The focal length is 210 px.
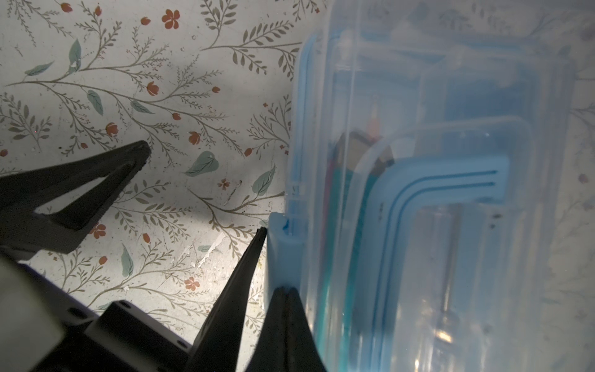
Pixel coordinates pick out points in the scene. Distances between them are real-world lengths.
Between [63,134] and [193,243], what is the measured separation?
0.155 m

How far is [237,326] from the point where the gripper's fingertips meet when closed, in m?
0.024

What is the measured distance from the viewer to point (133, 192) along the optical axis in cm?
20.3

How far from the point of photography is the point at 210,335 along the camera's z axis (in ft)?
0.287

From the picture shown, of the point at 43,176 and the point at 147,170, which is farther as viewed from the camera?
the point at 147,170

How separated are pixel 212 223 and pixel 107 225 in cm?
10.3

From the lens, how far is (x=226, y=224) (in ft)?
0.682

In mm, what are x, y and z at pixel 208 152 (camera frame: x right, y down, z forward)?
(-75, -26, 201)

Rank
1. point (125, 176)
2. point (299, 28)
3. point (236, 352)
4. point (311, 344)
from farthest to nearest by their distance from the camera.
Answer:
1. point (299, 28)
2. point (125, 176)
3. point (236, 352)
4. point (311, 344)

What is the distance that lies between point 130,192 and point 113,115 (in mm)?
70

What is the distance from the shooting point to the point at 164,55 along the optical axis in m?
0.192

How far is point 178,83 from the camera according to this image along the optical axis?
7.66 inches

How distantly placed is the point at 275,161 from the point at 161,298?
0.176 m

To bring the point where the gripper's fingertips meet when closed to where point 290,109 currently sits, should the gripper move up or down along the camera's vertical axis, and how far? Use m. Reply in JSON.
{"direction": "up", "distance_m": 0.114}

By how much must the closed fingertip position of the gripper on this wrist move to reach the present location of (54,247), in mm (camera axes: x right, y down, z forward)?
(-135, -14, 27)

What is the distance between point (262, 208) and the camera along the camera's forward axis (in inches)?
8.14

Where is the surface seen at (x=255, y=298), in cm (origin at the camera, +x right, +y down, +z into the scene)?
(-3.2, 11.3, 21.4)

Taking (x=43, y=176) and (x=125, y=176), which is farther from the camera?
(x=125, y=176)

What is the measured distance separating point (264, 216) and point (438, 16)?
238 millimetres

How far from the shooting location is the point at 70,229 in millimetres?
125

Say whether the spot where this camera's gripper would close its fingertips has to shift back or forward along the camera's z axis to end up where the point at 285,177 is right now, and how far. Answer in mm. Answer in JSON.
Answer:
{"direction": "forward", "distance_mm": 109}

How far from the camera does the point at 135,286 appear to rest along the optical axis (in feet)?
0.696

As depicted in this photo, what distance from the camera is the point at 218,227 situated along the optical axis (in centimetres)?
20.8

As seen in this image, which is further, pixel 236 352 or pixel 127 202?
pixel 127 202

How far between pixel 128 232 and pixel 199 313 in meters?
0.104

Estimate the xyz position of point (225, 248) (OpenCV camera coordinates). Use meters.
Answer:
(-0.062, 0.063, 0.210)

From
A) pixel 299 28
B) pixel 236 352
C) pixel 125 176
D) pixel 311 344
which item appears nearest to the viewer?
pixel 311 344
